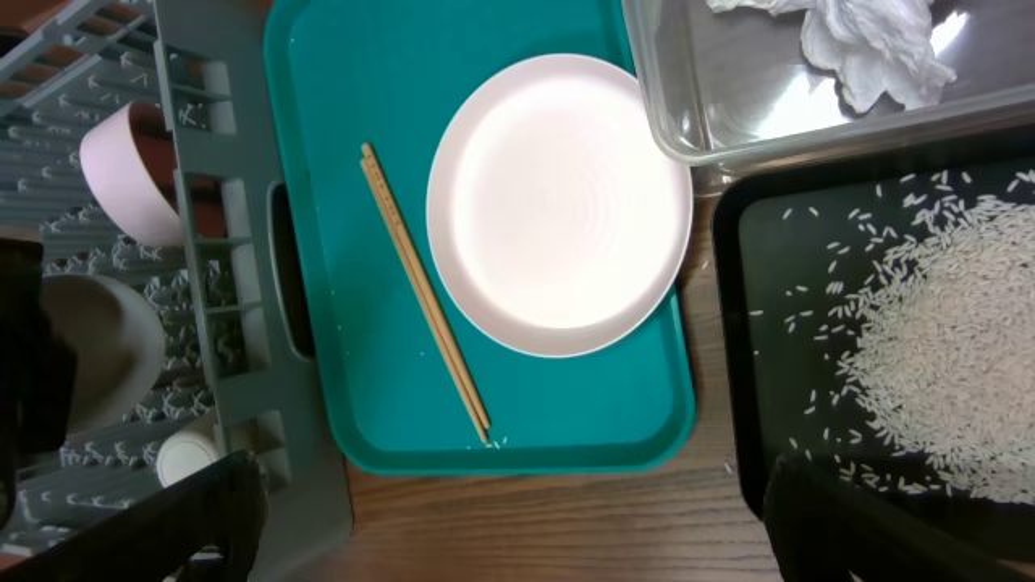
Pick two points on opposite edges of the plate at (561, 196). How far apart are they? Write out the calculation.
Physical span ~ 18.9 cm
Edges: (482, 84), (626, 333)
Span in pixels = sqrt((626 - 482)**2 + (333 - 84)**2) = 288 px
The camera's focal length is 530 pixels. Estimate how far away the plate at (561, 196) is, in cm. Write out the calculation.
Depth = focal length * physical span / span in pixels = 530 * 18.9 / 288 = 34.8 cm
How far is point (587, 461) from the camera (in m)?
0.347
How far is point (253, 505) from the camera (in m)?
0.092
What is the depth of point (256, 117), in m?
0.434
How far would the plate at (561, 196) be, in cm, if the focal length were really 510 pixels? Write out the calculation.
Depth = focal length * physical span / span in pixels = 510 * 18.9 / 288 = 33.5 cm
